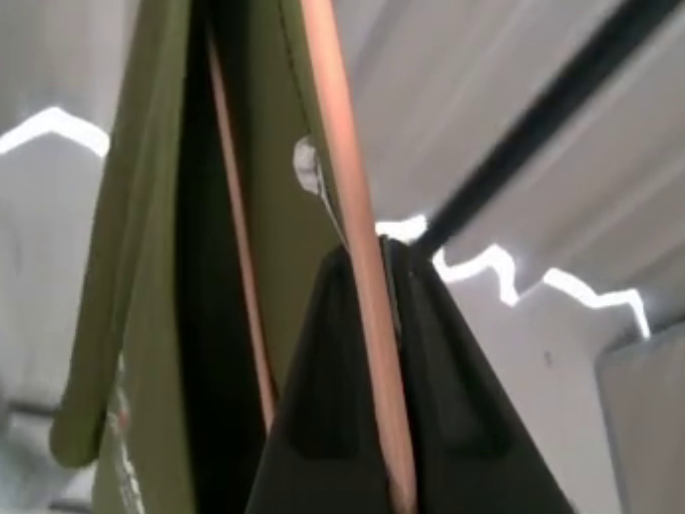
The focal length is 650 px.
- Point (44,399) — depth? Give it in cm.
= 105.8
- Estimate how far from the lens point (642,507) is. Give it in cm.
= 140.6
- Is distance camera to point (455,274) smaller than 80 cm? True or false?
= false
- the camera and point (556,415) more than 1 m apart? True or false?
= true
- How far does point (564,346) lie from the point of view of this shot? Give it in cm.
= 164.2
